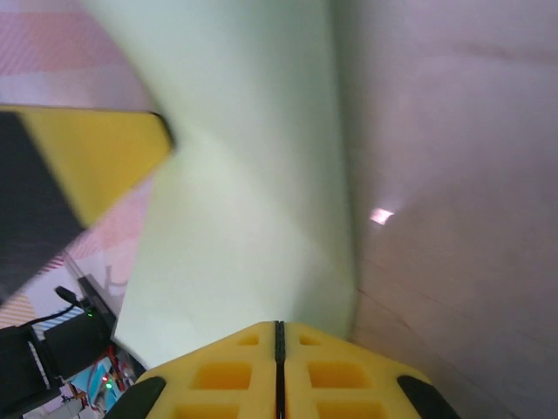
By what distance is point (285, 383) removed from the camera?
6.2cm

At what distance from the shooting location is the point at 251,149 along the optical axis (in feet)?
0.292

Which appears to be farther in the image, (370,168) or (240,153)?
(240,153)

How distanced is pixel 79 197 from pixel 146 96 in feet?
0.160

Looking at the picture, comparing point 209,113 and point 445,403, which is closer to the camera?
point 445,403

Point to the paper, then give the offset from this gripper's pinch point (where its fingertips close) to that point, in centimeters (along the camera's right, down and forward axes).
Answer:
(253, 175), offset (-0.7, -4.5, 0.0)

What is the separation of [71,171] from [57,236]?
20 mm

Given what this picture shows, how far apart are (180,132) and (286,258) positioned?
0.057m

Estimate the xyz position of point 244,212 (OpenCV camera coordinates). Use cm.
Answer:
(-0.9, 0.1, 10.1)

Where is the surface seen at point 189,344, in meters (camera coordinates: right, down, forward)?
(-0.048, 0.076, 0.194)

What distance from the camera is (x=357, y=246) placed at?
0.073m

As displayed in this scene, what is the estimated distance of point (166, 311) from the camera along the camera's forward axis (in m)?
0.207

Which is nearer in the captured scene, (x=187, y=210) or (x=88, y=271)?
(x=187, y=210)

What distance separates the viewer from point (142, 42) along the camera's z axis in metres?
0.113

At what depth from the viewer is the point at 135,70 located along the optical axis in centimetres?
12.5

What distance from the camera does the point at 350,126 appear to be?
6.4 cm

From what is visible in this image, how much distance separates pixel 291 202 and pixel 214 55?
42 mm

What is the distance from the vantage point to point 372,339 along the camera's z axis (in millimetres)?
79
